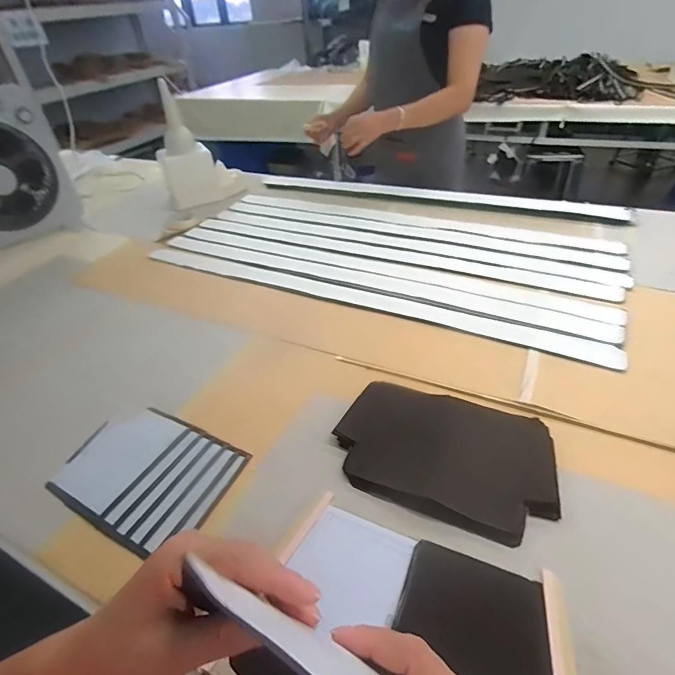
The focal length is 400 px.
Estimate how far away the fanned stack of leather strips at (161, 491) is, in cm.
56.9
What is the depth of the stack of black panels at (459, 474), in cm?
56.5
